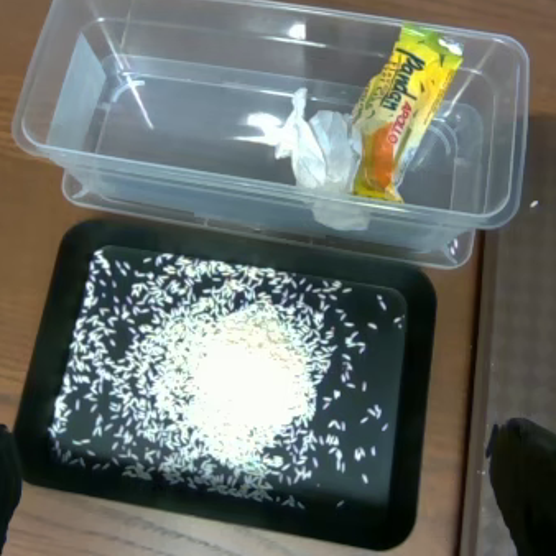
The approach depth from the fingertips to the snack wrapper at (395, 111) is about 31.8 cm.
Counting only the direction the gripper points, the white tissue at (321, 147) is ahead of the jaw tips by 31.2 cm.
Lining up the fingers on the snack wrapper at (395, 111) means moving them 10.3 cm to the right and 0.0 cm up.
